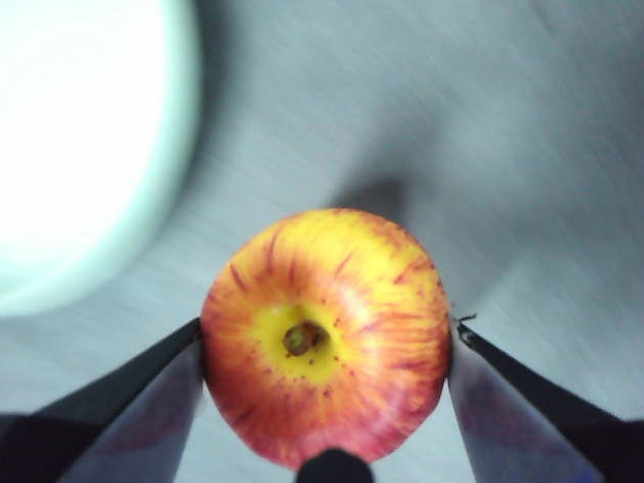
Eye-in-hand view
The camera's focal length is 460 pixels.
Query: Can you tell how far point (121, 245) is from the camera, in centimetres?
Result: 18.7 cm
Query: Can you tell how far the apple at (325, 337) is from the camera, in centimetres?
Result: 11.6 cm
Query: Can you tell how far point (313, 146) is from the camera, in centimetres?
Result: 18.8 cm
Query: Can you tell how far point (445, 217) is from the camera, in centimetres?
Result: 18.2 cm
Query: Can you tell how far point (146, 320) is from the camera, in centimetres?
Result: 20.7 cm
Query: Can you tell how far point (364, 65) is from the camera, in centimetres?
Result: 18.1 cm
